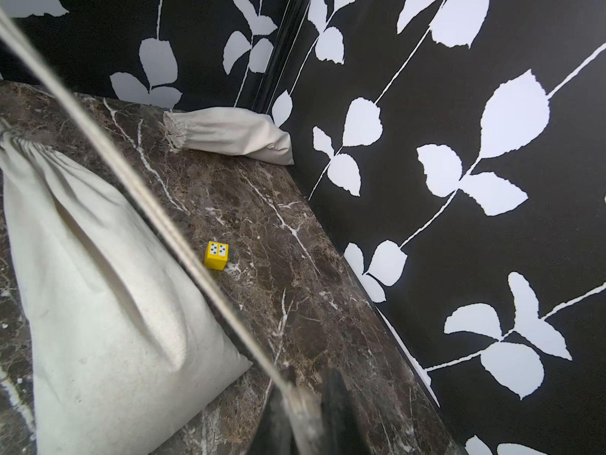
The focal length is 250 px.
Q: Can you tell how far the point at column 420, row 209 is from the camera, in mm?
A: Depth: 461 millimeters.
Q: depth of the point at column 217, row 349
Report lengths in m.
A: 0.256 meters.
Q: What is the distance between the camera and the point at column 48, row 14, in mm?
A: 430 millimeters or so.
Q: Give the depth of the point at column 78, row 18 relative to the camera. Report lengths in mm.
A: Roughly 451 millimeters.
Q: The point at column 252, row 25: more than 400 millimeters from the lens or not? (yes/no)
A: yes
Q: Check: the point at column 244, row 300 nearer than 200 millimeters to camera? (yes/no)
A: no
